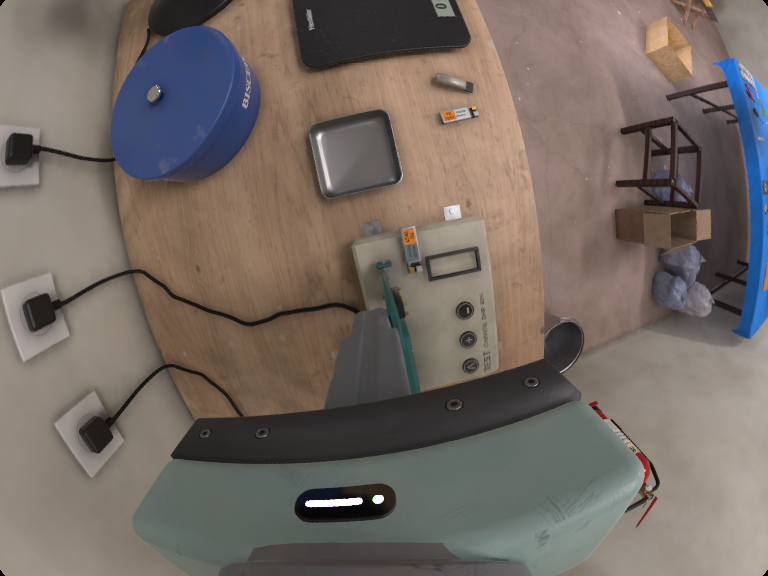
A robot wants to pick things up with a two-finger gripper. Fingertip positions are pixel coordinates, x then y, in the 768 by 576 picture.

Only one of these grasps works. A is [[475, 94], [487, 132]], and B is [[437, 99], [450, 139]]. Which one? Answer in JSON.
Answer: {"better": "B", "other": "misses"}

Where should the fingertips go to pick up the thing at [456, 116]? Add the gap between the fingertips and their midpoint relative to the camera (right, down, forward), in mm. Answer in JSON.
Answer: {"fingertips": [[451, 102], [464, 129]], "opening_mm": 39, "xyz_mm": [92, -213, 304]}

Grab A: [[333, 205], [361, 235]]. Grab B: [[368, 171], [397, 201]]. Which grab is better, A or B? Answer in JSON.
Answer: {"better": "B", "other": "finger_hits_object"}

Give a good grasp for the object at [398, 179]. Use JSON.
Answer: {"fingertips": [[380, 149], [404, 145]]}

